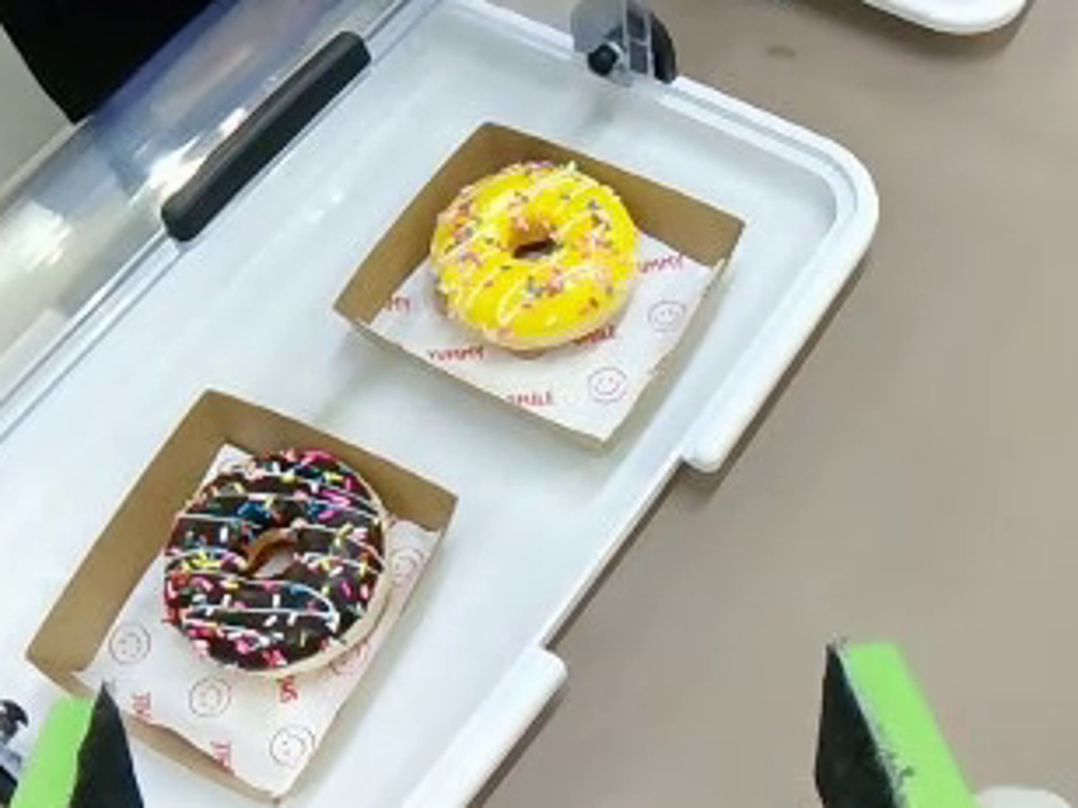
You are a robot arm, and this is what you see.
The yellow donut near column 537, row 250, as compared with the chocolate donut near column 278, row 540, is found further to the right in the image.
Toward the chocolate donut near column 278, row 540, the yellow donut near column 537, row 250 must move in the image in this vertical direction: down.
